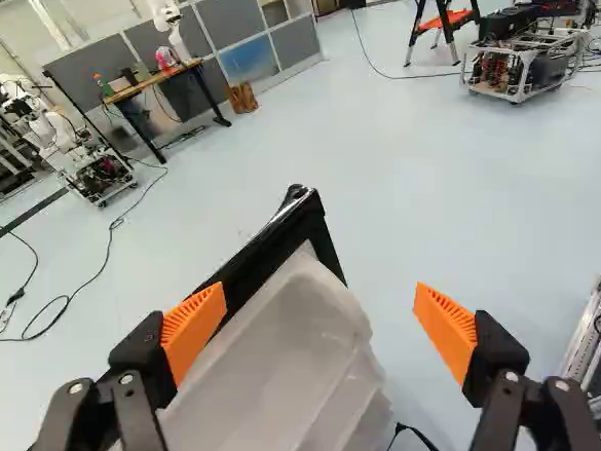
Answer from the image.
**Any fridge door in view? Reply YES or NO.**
NO

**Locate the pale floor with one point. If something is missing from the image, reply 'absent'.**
(518, 245)

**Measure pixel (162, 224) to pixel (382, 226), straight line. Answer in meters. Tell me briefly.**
Best guess: 1.63 m.

